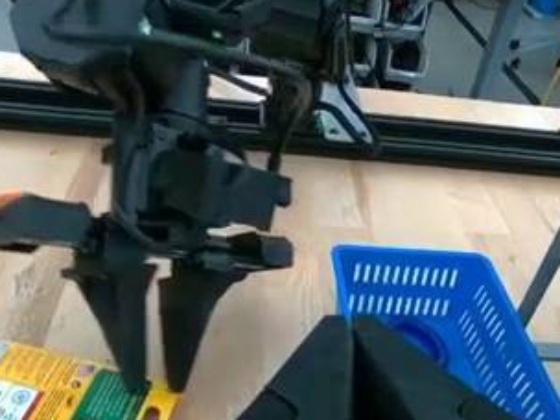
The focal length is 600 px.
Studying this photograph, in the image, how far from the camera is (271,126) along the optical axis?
0.607 metres

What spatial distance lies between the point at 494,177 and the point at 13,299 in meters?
0.471

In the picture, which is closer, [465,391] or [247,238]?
[465,391]

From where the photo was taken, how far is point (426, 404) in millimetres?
70

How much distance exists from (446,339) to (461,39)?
11.216 ft

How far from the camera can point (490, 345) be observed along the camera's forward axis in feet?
1.255

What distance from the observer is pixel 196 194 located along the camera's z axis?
307 millimetres

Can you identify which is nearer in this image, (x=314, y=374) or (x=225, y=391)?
(x=314, y=374)

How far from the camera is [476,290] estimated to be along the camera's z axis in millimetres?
412

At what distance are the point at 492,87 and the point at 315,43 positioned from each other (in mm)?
2470

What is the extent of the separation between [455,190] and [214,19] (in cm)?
34.1

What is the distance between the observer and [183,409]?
0.352 metres

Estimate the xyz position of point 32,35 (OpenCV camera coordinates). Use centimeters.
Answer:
(-11.4, -8.0, 27.9)

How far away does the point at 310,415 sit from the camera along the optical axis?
0.218 feet

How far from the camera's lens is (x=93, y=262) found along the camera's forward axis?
31.2 centimetres

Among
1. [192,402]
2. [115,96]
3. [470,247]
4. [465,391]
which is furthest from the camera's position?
[470,247]

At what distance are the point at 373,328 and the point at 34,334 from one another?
0.342 metres

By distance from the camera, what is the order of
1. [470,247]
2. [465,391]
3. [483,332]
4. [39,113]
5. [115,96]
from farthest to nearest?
[39,113], [470,247], [483,332], [115,96], [465,391]

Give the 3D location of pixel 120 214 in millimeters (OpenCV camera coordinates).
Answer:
(-83, 3, 314)

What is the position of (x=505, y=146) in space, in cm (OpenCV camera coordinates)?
(24.8, -6.9, 65.4)

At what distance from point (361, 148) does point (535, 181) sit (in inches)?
7.53

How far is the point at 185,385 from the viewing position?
1.143ft

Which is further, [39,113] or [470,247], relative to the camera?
[39,113]
